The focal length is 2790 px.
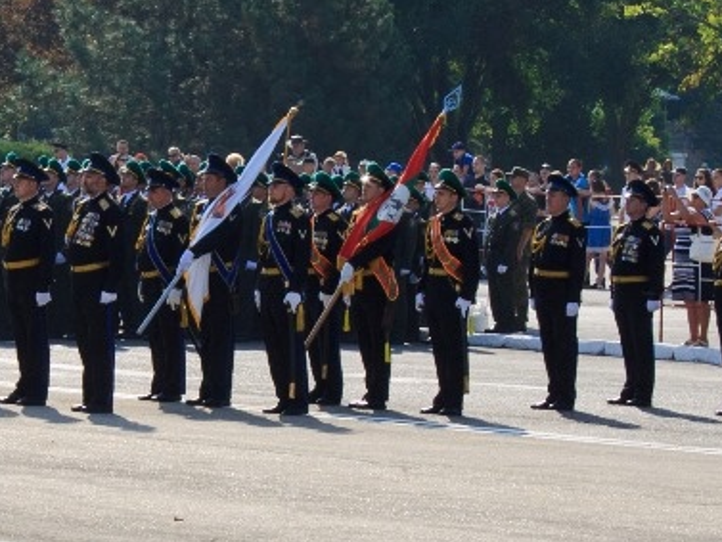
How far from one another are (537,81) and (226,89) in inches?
589

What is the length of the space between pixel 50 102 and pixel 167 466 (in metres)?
49.0

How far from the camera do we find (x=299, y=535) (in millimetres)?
13504

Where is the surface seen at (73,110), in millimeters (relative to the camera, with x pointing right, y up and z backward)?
(-6519, 3651, -63191)

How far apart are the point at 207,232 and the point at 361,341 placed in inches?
57.9

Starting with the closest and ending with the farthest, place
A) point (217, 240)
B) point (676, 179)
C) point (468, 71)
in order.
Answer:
1. point (217, 240)
2. point (676, 179)
3. point (468, 71)

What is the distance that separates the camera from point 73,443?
1790 centimetres

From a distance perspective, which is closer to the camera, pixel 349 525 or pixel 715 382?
pixel 349 525

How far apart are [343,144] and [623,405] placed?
39866 millimetres

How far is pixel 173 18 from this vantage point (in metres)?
61.2

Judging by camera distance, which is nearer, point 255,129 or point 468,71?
point 255,129

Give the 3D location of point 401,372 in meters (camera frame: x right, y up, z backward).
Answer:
(0.36, -0.92, -25.26)

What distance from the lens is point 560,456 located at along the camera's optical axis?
17843mm

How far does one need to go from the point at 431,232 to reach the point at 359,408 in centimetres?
149

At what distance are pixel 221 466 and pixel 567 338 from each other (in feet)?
18.8

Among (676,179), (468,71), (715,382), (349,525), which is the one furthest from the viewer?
(468,71)

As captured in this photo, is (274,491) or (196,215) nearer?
(274,491)

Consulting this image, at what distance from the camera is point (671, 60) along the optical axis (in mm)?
72624

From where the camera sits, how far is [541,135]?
242ft

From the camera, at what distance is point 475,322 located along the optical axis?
30.4 meters

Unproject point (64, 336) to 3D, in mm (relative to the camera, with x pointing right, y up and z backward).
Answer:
(-3084, -677, -28926)

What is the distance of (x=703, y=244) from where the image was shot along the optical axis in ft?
100

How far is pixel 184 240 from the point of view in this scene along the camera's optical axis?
855 inches
